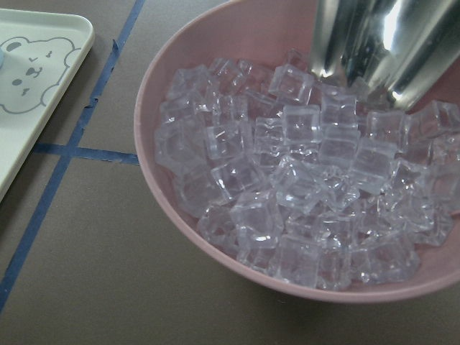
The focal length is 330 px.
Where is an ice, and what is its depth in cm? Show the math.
Location: (300, 118)
Edge pixels: (282, 125), (318, 123)
Span in pixels = √((318 − 282)² + (125 − 123)²) = 36 px
True span ≈ 2.3 cm
Distance from the camera = focal length × true span ÷ span in pixels = 330 × 2.3 ÷ 36 = 21.1 cm
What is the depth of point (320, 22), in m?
0.212
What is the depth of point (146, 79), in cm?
18.2
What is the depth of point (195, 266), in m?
0.232
